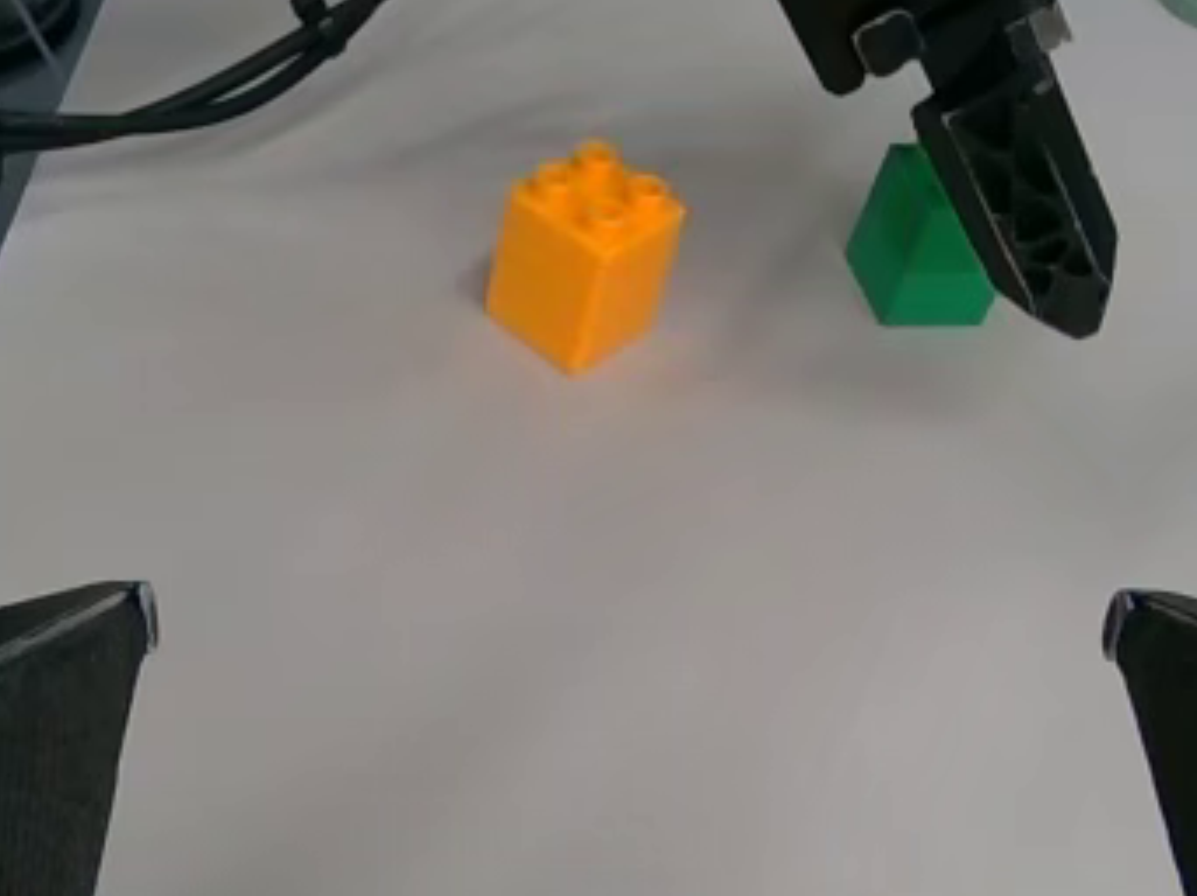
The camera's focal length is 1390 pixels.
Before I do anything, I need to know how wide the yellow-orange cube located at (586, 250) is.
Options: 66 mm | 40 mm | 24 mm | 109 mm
40 mm

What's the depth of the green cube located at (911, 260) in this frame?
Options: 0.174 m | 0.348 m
0.348 m

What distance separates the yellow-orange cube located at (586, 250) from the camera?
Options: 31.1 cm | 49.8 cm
31.1 cm

